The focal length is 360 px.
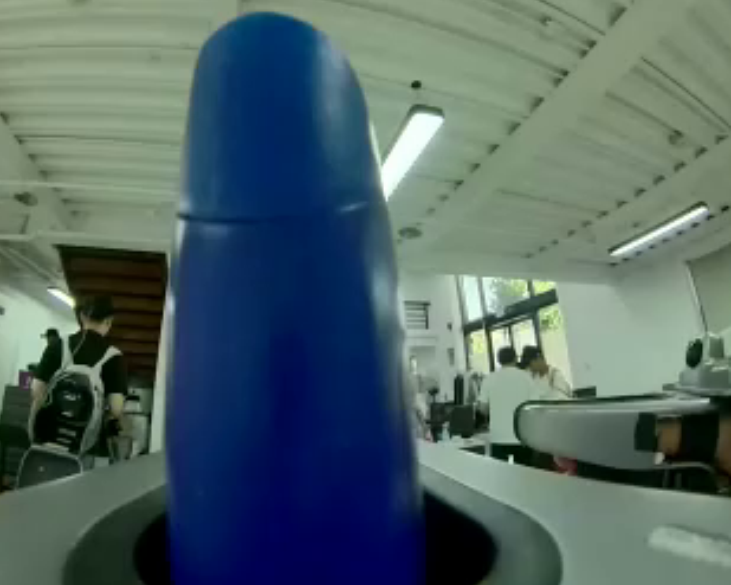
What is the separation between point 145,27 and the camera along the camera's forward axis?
1.28 m

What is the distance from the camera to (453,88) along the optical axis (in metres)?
1.93

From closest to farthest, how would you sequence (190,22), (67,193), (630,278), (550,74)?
(190,22), (550,74), (67,193), (630,278)

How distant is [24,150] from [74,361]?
190.5 cm

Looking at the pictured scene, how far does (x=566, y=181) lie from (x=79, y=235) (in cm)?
467.8

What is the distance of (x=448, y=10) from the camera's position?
1.43 metres

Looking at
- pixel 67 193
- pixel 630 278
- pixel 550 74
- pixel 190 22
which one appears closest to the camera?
pixel 190 22

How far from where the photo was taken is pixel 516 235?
4068mm

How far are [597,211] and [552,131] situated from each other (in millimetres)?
1879

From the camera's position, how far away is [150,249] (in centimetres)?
322.6

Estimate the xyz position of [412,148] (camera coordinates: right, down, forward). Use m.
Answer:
(0.285, -0.818, 1.946)

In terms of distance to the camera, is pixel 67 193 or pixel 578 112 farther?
pixel 67 193

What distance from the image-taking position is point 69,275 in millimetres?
3397

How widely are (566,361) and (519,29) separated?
206.67 inches

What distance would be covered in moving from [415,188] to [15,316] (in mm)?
5805

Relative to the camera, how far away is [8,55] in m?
1.14

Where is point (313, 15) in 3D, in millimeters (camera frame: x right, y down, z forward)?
(-213, -1319, 1400)

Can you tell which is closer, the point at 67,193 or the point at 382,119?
the point at 382,119

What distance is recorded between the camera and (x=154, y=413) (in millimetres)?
2916

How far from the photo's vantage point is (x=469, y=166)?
2.73 metres

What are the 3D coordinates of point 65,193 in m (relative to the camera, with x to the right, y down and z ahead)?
(-2.760, -0.883, 2.524)

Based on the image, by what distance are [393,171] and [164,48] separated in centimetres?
150.8

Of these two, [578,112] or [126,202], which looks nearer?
[578,112]
